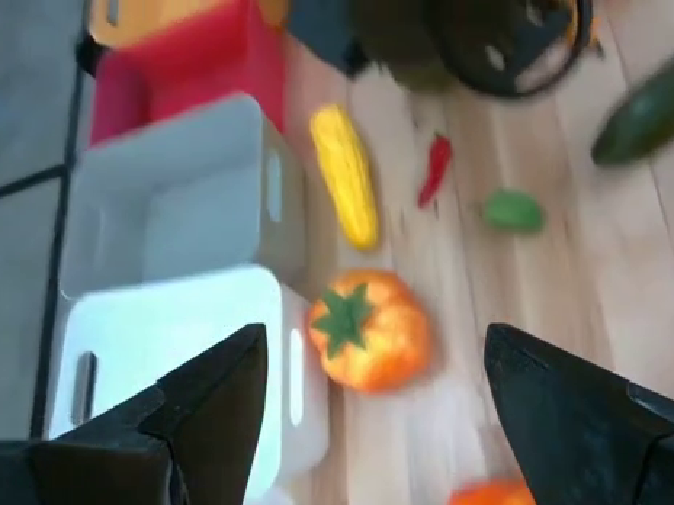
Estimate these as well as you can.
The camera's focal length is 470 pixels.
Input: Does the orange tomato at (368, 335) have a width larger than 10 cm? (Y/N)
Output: N
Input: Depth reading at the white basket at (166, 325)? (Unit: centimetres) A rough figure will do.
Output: 42 cm
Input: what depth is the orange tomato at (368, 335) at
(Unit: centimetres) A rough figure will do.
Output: 28 cm
